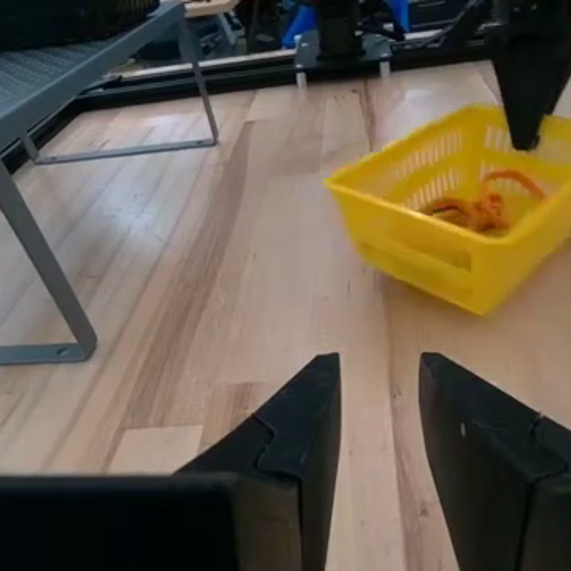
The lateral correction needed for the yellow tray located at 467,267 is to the right.
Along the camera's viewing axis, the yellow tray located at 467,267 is 26 centimetres out.
